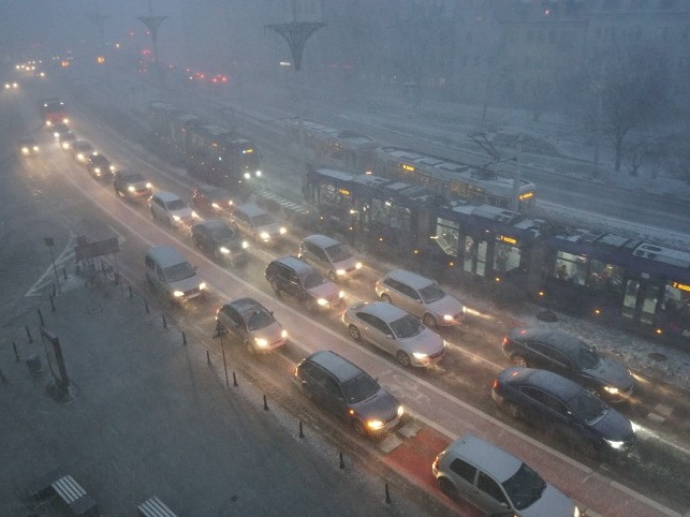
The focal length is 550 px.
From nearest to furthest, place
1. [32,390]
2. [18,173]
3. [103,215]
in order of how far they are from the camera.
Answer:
[32,390] → [103,215] → [18,173]

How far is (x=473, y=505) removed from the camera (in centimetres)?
1323

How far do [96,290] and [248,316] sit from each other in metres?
9.48

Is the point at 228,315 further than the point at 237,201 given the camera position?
No

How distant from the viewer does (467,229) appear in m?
24.8

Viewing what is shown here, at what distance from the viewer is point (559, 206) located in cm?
3777

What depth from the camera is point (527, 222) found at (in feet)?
77.3

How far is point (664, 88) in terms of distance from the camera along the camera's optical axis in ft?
167

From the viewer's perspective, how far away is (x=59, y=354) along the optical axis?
56.6 feet

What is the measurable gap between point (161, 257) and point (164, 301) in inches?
78.8

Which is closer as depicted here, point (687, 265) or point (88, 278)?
point (687, 265)

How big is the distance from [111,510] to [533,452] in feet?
36.2

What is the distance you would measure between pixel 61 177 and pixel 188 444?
3525 centimetres

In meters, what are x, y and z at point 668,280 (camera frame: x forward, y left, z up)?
(19.41, -10.98, -0.75)

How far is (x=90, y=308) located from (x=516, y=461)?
725 inches

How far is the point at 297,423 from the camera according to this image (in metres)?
16.4

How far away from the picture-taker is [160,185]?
4160 cm

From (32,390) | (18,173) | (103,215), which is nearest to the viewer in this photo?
(32,390)

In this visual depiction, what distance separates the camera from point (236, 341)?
68.3 ft

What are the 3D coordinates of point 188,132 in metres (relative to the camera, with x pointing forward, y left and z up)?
(45.56, 13.14, 10.56)

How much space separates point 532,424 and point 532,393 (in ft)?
3.10

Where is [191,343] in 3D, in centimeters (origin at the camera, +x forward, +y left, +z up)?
(2058, 581, -322)

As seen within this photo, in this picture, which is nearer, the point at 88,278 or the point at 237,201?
the point at 88,278
